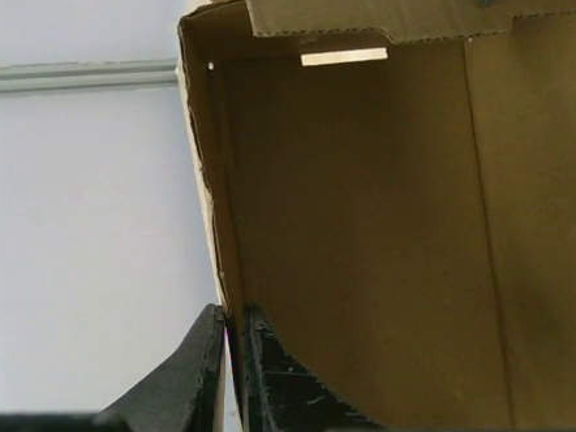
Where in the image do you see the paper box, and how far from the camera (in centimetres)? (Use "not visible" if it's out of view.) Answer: x=402, y=234, 19 centimetres
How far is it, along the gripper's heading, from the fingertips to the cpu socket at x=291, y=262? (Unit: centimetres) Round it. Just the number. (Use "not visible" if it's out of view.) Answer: not visible
